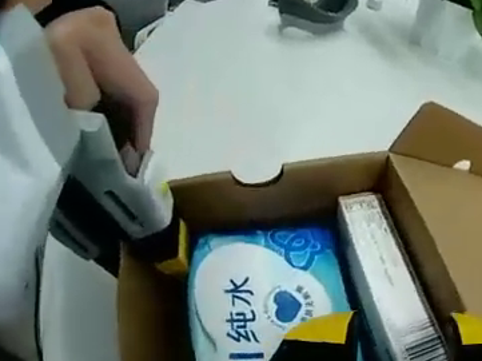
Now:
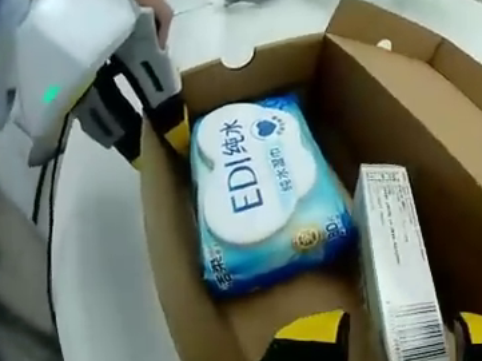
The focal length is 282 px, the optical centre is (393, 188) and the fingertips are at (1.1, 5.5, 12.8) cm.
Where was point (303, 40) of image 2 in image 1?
[357, 160]
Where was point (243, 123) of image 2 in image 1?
[256, 288]
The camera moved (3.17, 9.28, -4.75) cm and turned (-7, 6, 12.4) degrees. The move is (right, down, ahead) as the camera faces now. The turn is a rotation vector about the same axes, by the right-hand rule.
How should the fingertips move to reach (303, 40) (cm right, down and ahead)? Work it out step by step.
Same point in image 1: (357, 160)
Lens distortion: too large to triangulate
Estimated depth ≈ 19.8 cm
Right of the camera ≈ -7.3 cm
Down from the camera ≈ -12.0 cm
Offset = (right, down, depth) − fingertips = (-7.3, -12.0, 19.8) − (1.1, 5.5, 12.8) = (-8.4, -17.5, 7.0) cm
Would the fingertips close on that exact spot? no
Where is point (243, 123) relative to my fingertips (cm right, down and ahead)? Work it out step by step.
Same point in image 1: (256, 288)
Lens distortion: too large to triangulate
Estimated depth ≈ 16.8 cm
Right of the camera ≈ -10.2 cm
Down from the camera ≈ -4.4 cm
Offset = (right, down, depth) − fingertips = (-10.2, -4.4, 16.8) − (1.1, 5.5, 12.8) = (-11.3, -9.9, 4.0) cm
Would the fingertips close on that exact spot? no
